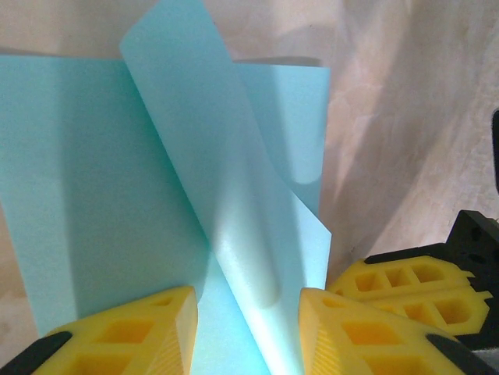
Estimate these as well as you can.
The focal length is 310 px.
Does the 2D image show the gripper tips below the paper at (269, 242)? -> Yes.
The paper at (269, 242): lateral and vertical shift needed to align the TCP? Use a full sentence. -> Before approaching the paper at (269, 242), the arm must first move 0.3 inches to the right and 0.7 inches up.
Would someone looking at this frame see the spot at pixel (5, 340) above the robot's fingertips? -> No.
